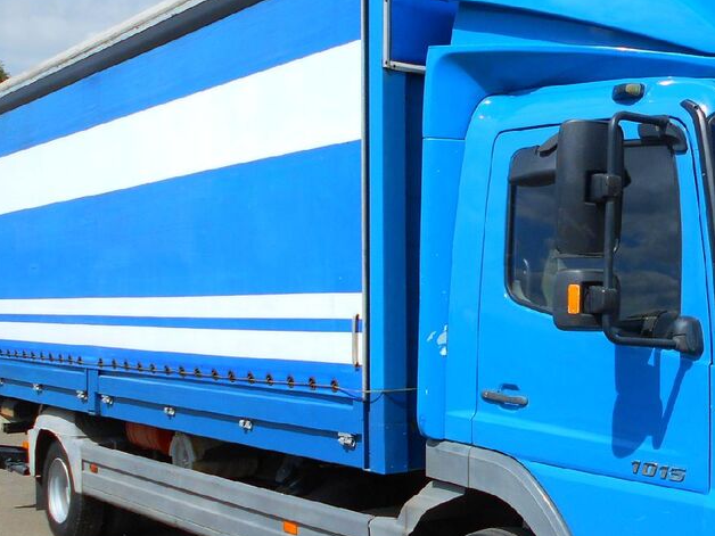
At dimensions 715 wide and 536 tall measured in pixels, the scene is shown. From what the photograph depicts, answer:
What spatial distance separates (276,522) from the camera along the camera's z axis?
6076 millimetres

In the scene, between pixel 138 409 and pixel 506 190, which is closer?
pixel 506 190

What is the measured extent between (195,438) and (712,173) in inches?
173

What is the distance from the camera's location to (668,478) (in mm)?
3915

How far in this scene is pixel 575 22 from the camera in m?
4.65

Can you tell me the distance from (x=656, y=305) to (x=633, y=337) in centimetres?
14

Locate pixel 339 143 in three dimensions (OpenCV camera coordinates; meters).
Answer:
(-0.08, -0.58, 5.42)

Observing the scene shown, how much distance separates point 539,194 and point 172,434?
394 centimetres

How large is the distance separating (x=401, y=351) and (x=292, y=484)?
156 centimetres

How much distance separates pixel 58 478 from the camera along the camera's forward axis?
9084 mm

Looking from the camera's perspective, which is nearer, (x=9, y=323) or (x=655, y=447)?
(x=655, y=447)

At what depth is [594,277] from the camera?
13.1ft

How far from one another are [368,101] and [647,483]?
2193 millimetres

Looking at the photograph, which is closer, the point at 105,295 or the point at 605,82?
the point at 605,82

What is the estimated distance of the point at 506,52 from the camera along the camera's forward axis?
15.8ft

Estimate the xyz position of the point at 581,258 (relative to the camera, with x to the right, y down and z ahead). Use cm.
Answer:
(84, -4, 426)

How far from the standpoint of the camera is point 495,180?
4757 millimetres

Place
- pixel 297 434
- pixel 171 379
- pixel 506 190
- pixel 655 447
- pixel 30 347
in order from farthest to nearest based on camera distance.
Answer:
pixel 30 347 → pixel 171 379 → pixel 297 434 → pixel 506 190 → pixel 655 447

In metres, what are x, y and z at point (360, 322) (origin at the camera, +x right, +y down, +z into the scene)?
(0.02, 0.25, 5.27)

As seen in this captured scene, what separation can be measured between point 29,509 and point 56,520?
1.83 metres

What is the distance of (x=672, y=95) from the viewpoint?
13.2ft

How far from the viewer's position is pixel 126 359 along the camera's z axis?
766 cm

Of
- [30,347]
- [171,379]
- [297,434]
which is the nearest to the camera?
[297,434]
